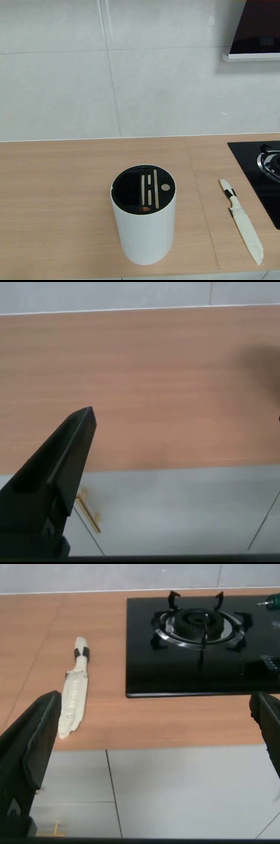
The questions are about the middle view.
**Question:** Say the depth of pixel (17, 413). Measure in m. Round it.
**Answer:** 0.45 meters.

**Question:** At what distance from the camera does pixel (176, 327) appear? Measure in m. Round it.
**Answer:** 0.65 meters.

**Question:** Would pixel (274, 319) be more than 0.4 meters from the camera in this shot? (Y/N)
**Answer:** Y.

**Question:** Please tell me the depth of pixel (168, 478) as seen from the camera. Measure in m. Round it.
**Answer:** 0.39 meters.

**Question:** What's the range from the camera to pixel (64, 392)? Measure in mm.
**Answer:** 479 millimeters.

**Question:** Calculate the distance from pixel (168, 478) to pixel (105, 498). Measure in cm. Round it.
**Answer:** 13 centimeters.

